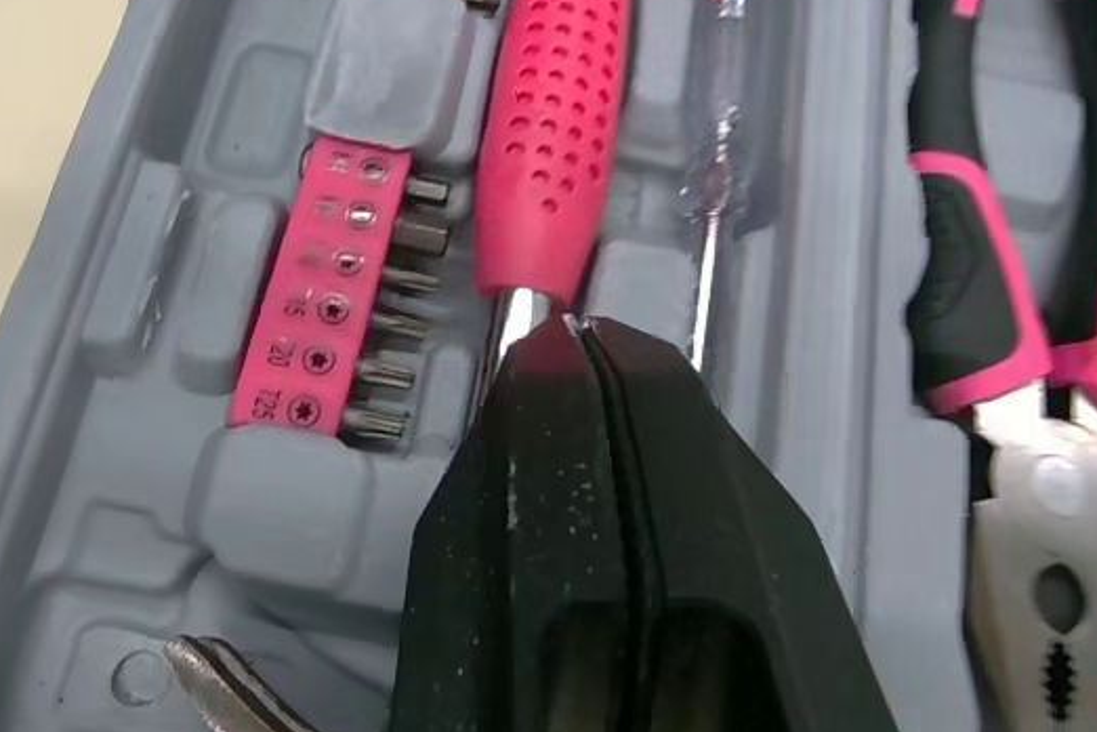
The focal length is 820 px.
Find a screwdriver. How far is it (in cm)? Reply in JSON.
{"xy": [730, 139], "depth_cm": 14.2}
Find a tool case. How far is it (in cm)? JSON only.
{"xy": [104, 522], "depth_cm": 11.7}
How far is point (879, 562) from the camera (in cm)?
11.9
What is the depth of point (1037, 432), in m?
0.125
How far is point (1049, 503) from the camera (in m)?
0.124
